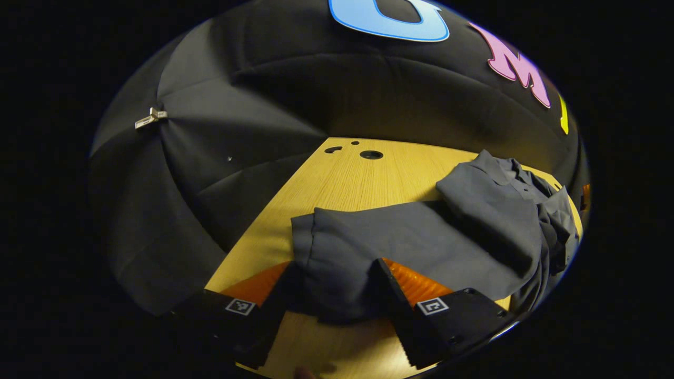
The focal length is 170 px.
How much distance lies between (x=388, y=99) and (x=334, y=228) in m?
0.37

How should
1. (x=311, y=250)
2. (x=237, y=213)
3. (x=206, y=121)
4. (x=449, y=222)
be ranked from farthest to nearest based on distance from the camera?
(x=237, y=213)
(x=206, y=121)
(x=449, y=222)
(x=311, y=250)

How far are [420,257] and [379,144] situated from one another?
353 millimetres

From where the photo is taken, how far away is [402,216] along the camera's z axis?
185mm

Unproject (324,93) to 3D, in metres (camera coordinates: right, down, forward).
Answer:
(-0.031, -0.276, 0.345)

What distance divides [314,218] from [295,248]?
4.1 centimetres

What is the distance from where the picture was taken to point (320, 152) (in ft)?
1.24

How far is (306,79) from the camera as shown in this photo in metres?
0.31

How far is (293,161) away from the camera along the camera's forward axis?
0.47 metres

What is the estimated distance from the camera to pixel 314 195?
233 mm

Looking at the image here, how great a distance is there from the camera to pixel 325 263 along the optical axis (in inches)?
5.17

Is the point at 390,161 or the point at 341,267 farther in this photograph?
the point at 390,161

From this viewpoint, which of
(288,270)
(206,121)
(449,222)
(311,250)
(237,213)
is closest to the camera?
(288,270)

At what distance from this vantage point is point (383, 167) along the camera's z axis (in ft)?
1.00

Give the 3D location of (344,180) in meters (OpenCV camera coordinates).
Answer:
(0.013, -0.024, 0.267)

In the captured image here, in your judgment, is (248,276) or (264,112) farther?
(264,112)

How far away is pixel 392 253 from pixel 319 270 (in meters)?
0.07

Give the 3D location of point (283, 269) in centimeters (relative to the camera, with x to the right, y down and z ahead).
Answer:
(-4.1, 6.6, 11.3)

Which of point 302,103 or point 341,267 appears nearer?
point 341,267

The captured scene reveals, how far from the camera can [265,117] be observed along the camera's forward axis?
380 mm

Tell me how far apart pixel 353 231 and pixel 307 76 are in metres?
0.39

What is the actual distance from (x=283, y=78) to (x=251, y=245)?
1.346ft

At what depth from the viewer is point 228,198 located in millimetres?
420
